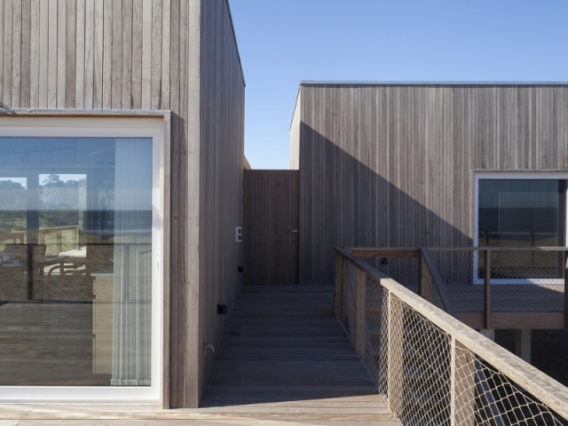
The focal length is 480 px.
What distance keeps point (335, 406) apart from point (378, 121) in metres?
5.17

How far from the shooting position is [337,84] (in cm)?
728

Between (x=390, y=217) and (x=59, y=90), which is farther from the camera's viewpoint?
(x=390, y=217)

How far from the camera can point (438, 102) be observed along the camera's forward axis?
7273 mm

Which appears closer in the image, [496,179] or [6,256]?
[6,256]

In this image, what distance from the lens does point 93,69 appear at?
2848mm

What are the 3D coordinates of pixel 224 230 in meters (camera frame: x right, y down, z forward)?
(-0.57, 0.17, 4.59)

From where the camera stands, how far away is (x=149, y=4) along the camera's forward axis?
2844 mm

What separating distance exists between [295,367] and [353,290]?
1.04m

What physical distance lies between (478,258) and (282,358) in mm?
4368

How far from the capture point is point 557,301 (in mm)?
5988

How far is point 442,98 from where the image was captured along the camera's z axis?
23.9 feet

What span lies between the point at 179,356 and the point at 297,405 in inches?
31.3

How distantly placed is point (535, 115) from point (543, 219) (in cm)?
158

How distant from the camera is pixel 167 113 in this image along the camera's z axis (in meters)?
2.80

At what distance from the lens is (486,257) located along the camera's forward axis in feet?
16.9

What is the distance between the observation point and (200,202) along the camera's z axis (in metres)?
2.88

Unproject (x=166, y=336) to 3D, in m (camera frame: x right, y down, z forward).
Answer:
(-0.70, 0.74, 2.82)

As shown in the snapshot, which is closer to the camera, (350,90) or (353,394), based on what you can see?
(353,394)

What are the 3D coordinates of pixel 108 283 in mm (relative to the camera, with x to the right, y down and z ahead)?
(-1052, 423, 2854)

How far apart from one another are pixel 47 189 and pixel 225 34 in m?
2.46
